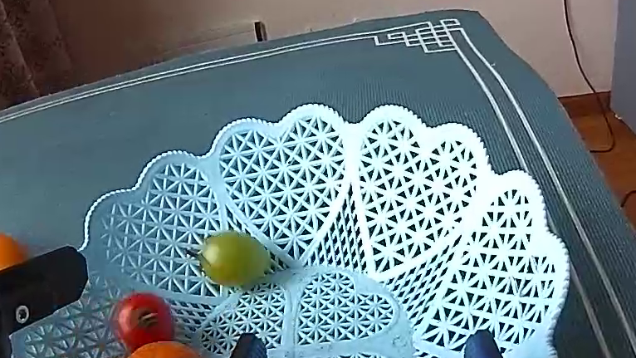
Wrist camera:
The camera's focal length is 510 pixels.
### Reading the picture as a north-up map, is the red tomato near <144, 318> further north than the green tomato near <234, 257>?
no

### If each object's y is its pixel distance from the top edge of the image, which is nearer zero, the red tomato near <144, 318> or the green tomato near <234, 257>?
the green tomato

